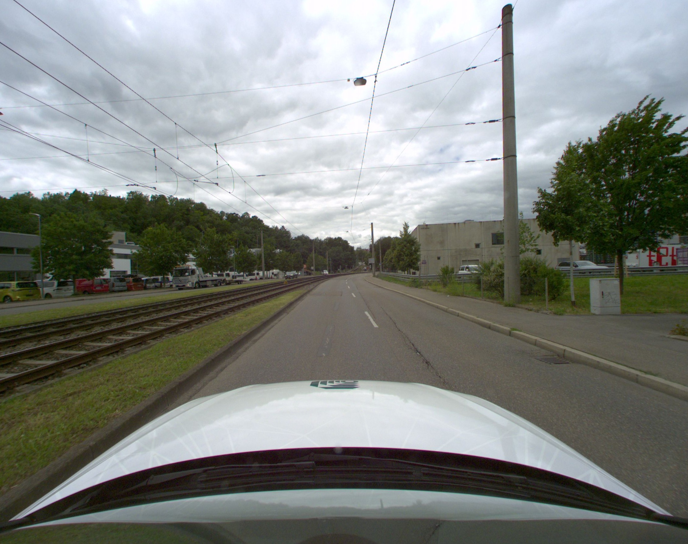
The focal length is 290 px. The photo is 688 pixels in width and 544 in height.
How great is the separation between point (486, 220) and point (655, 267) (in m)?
18.1

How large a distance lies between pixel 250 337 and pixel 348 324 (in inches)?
113

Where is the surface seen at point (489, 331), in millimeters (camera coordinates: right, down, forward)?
(3627, 1472, 7554)

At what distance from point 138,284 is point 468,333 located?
39368 mm

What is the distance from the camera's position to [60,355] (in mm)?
5676

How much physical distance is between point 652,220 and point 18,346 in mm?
23447

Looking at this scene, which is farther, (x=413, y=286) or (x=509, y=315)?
(x=413, y=286)

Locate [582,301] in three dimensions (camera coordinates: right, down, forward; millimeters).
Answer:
(9025, 1110, 11608)

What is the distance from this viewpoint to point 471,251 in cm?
4149

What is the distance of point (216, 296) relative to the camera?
64.7ft

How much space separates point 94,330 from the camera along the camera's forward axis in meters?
8.08

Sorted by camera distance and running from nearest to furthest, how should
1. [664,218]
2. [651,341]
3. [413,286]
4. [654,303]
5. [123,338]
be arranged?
[651,341] < [123,338] < [654,303] < [664,218] < [413,286]

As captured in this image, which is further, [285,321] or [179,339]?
[285,321]

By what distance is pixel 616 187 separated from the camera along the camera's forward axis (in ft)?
43.7

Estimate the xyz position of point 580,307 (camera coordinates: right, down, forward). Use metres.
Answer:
(8.15, 1.22, 10.59)

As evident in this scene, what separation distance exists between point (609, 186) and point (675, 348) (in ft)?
37.6

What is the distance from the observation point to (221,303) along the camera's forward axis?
1415 cm

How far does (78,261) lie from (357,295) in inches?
956

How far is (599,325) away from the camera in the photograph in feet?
23.6

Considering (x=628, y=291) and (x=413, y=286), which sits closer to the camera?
(x=628, y=291)

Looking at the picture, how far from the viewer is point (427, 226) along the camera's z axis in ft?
138

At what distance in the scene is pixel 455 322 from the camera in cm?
882

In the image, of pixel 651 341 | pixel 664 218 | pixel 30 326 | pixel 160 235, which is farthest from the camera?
pixel 160 235
